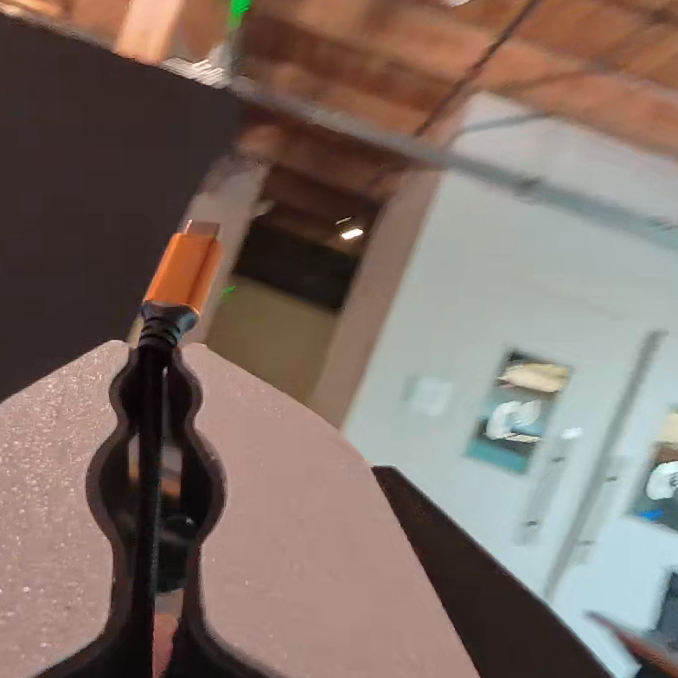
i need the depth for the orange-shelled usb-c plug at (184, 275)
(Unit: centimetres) 14.2
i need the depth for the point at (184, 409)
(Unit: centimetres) 11.7
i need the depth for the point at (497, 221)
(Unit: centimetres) 515.8
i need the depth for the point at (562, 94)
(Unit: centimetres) 458.9
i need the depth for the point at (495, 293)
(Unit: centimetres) 514.4
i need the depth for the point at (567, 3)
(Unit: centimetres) 411.6
